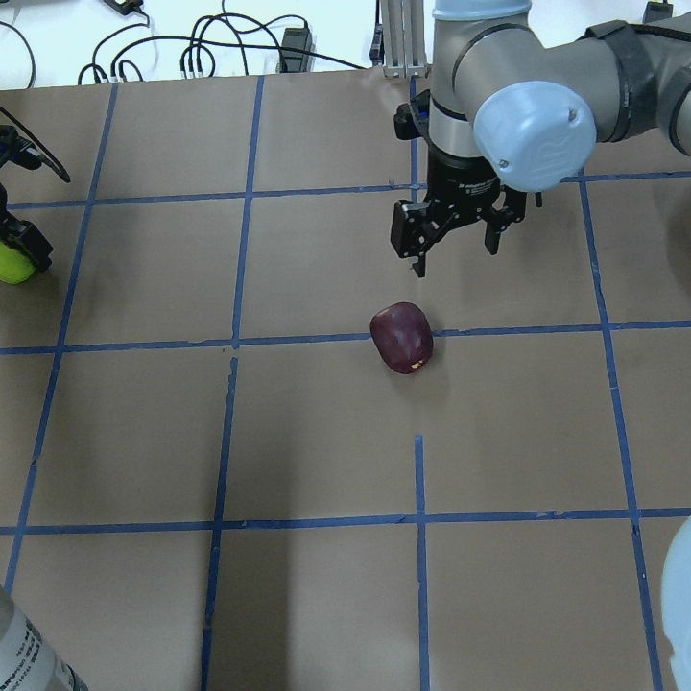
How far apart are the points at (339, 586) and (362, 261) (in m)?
0.430
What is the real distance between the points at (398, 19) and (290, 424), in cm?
60.2
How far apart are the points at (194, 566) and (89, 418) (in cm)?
24.4
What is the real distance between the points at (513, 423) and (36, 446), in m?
0.602
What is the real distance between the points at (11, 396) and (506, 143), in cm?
74.9
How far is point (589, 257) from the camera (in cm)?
91.6
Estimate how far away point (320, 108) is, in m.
1.052
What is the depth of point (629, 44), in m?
0.472
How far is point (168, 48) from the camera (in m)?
1.237
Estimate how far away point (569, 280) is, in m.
0.903
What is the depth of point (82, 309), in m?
0.931
